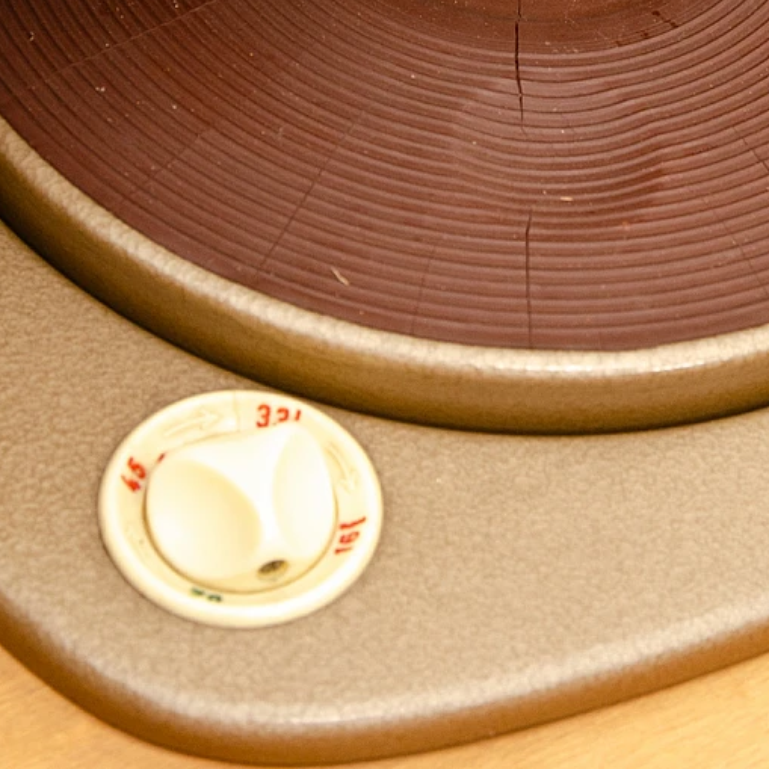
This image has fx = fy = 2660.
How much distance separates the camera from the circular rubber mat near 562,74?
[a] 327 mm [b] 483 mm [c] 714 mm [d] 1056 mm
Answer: b
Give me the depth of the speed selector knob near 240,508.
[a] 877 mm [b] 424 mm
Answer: b
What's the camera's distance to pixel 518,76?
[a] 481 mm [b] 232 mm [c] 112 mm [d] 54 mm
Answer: a
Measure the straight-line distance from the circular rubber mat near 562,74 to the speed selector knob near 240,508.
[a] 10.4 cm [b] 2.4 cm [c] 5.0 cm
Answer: a
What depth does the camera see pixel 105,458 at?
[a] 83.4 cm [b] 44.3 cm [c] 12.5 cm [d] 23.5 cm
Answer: b
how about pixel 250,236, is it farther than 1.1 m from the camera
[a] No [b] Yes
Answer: a
